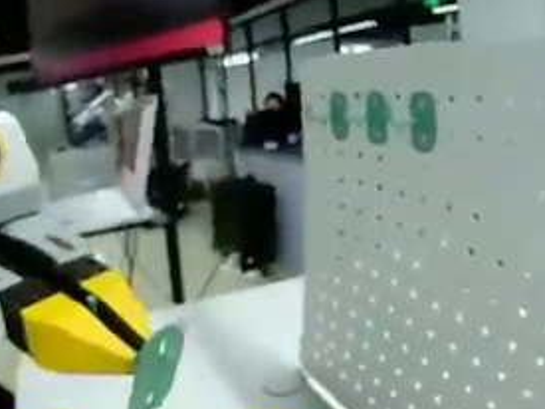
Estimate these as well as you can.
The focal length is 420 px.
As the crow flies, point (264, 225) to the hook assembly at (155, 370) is 2.60 metres.
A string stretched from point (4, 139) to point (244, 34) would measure 5.58 metres.
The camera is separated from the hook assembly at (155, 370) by 0.13 metres.
